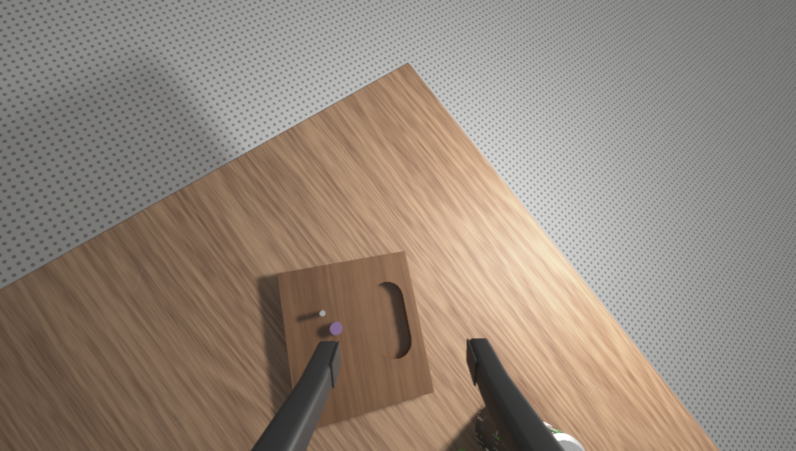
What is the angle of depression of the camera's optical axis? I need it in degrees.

71°.

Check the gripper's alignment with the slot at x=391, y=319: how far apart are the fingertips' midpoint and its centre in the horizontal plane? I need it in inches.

1.9 inches.

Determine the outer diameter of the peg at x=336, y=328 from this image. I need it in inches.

0.6 inches.

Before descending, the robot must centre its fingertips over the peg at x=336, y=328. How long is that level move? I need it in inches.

0.8 inches.

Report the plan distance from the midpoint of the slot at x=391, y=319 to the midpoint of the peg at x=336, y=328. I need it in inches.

2.7 inches.

